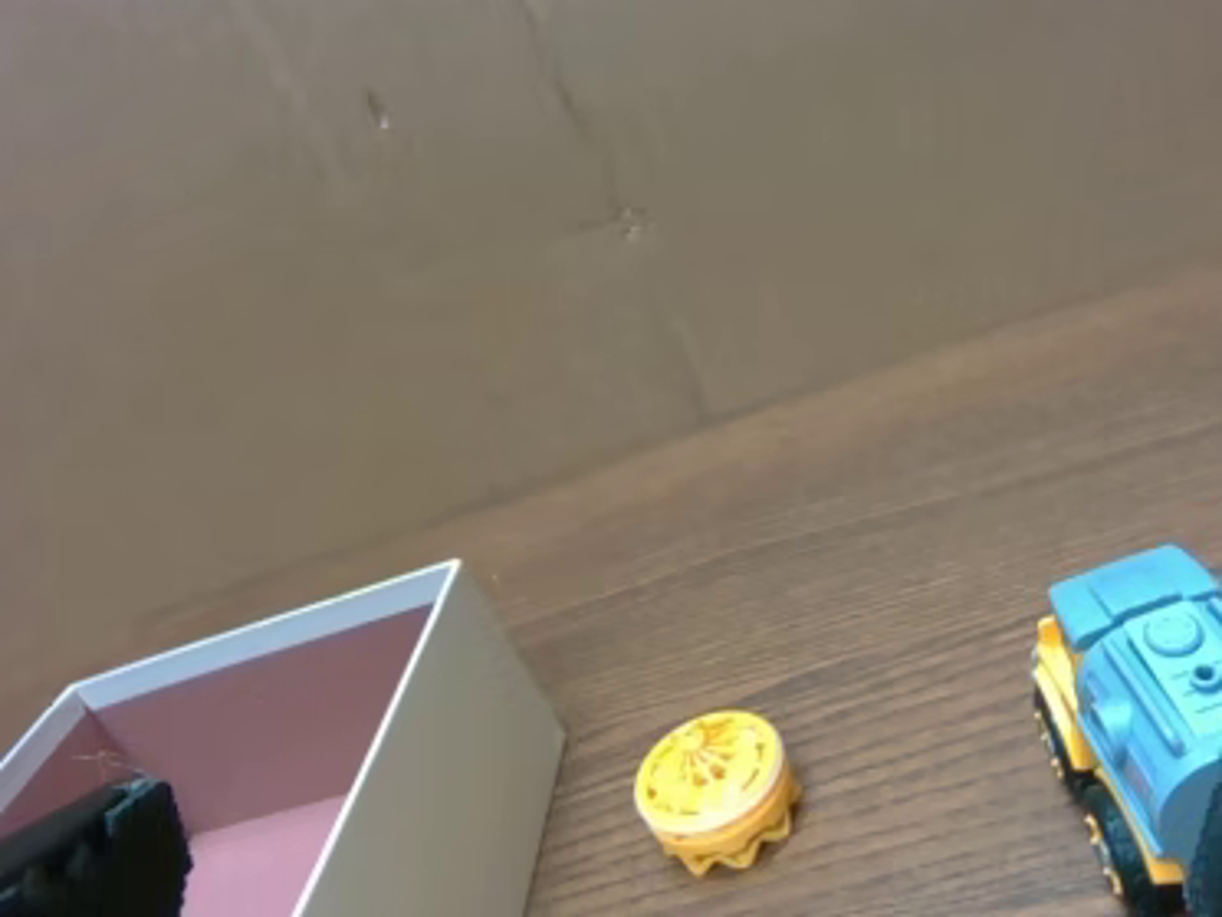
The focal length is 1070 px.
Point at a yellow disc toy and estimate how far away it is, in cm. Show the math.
Pixel: (717, 790)
Opposite edges: (654, 835), (783, 749)
Apparent size = sqrt((783 - 654)^2 + (835 - 749)^2) = 155 px
True size ≈ 4.9 cm
Depth = focal length * true size / apparent size = 1070 * 4.9 / 155 = 33.8 cm
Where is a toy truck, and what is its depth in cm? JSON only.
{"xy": [1177, 698], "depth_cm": 23.8}
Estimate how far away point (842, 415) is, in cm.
58.8
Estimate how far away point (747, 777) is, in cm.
33.9
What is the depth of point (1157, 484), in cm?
42.2
